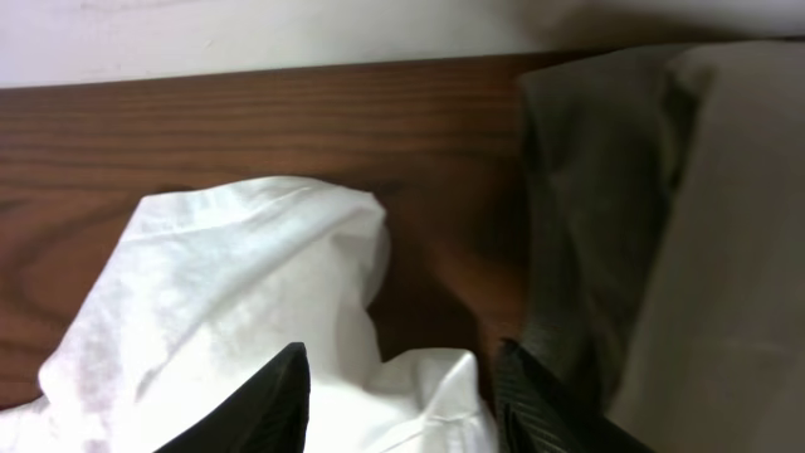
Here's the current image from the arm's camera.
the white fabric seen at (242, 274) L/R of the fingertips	Left.
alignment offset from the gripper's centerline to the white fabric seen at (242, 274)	0.07 m left; 0.03 m down.
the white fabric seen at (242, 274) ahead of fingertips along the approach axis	0.09 m.
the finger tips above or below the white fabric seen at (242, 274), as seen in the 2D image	Below.
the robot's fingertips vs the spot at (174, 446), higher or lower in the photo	Higher.
